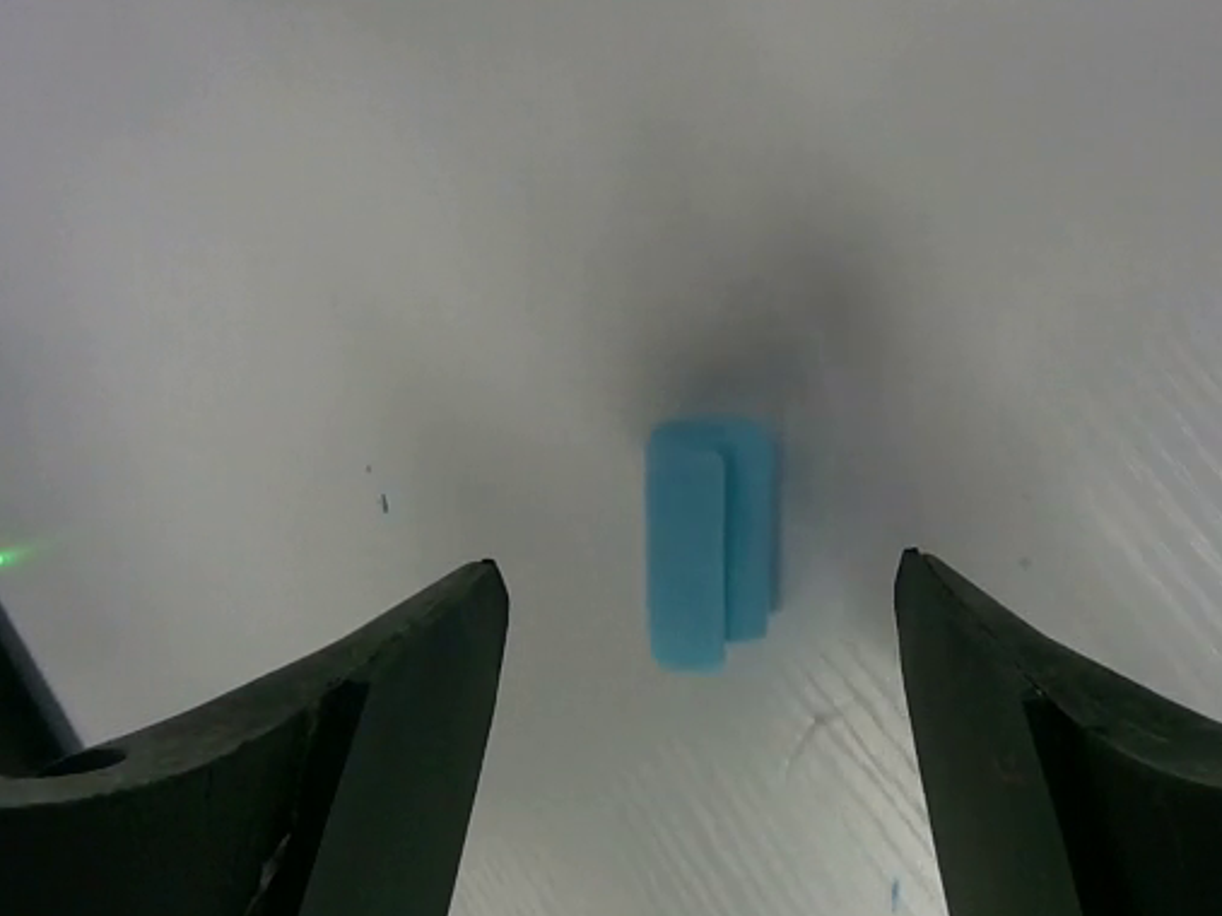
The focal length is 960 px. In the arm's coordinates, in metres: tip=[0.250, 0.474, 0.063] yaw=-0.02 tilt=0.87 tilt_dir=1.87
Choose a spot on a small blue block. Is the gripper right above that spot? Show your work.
Small blue block: at (717, 543)
Spot straight below the gripper: (743, 555)
Offset right in the picture ~ -0.004 m
Offset up in the picture ~ 0.003 m
Picture right, in the arm's axes = (cos(yaw), sin(yaw)) = (cos(-0.02), sin(-0.02)) = (1.000, -0.020)
Picture up, in the arm's axes = (-sin(yaw), cos(yaw)) = (0.020, 1.000)
Move = offset right * picture right + offset up * picture up = -0.004 * (1.000, -0.020) + 0.003 * (0.020, 1.000) = (-0.004, 0.003) m
Target = tip + move = (0.250, 0.474) + (-0.004, 0.003) = (0.246, 0.477) m
Length of the move = sqrt((-0.004)**2 + 0.003**2) = 0.005 m
Lined up (within 0.02 m)? 0.005 < 0.02, so yes
